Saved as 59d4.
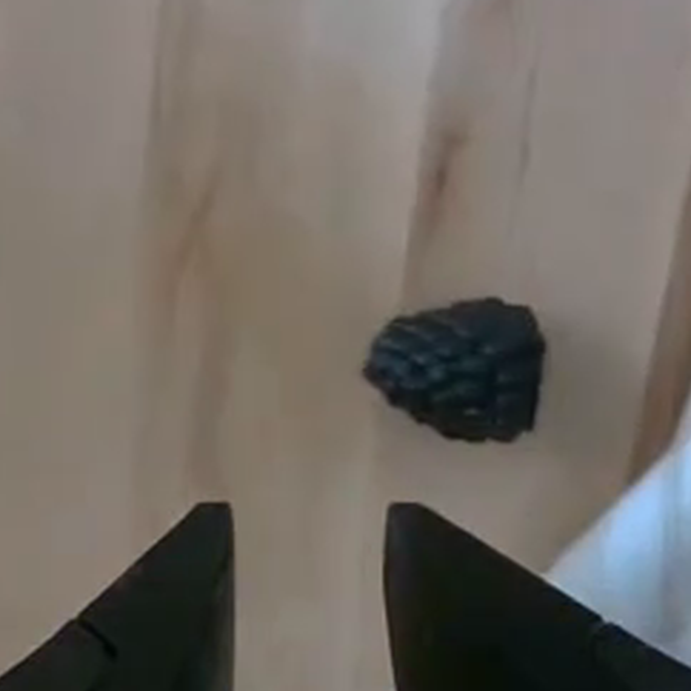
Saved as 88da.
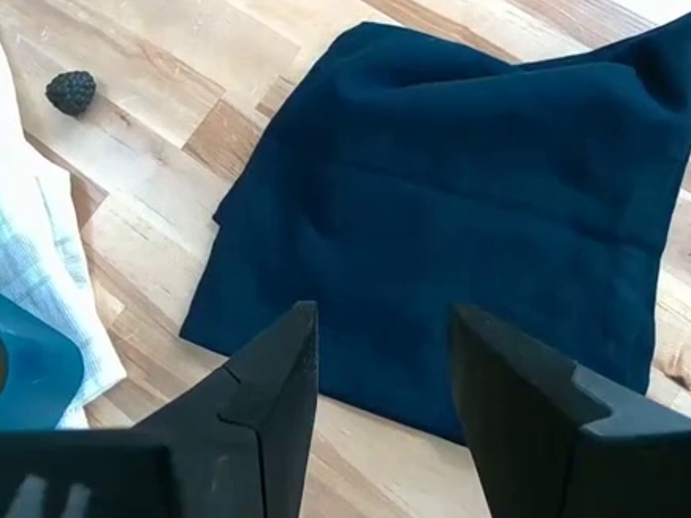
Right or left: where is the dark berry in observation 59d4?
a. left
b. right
b.
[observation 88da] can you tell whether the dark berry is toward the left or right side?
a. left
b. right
a.
